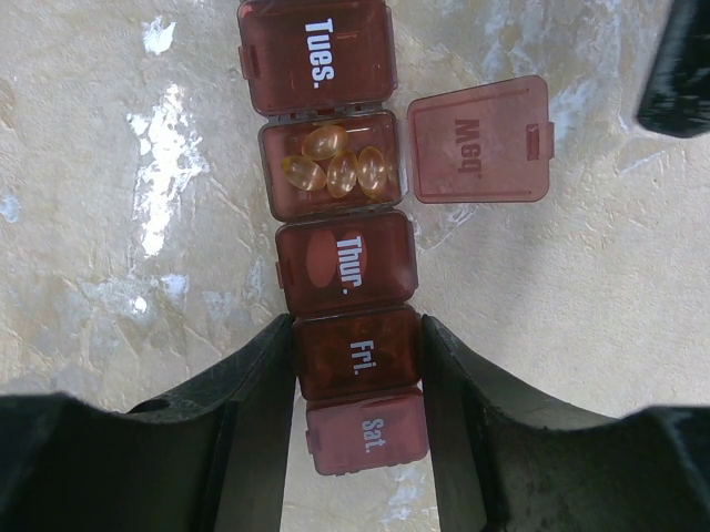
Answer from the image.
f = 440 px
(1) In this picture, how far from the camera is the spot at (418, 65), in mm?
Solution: About 140 millimetres.
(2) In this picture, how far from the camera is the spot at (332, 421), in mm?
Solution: About 137 millimetres.
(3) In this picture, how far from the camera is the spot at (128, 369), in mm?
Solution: About 153 millimetres.
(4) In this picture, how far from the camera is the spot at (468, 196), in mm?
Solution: About 131 millimetres.
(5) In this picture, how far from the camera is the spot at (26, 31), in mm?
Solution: About 123 millimetres.
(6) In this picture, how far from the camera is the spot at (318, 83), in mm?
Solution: About 114 millimetres.
